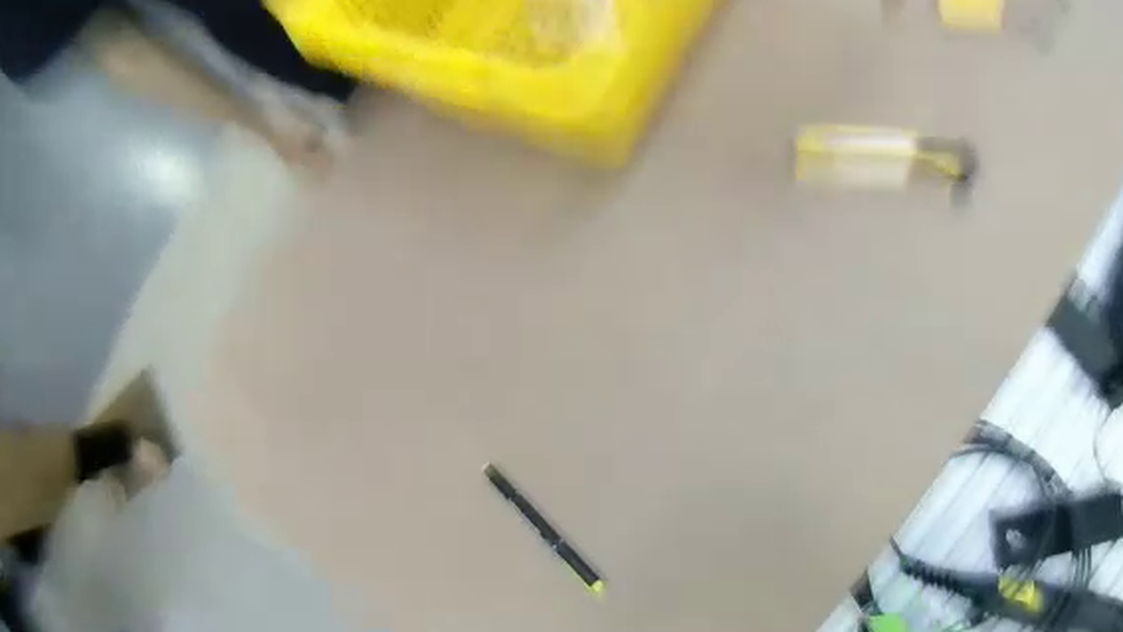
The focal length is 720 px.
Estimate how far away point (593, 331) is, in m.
0.550
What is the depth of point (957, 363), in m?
0.495
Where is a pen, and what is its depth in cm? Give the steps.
Position in the image: (547, 527)
Edge pixels: (485, 468), (603, 591)
Size in the image = sqrt((603 - 485)**2 + (591 - 468)**2) = 170 px
Physical size ~ 13.5 cm
Depth = focal length * physical size / size in the image = 720 * 13.5 / 170 = 57.2 cm
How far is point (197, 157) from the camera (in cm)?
170.3
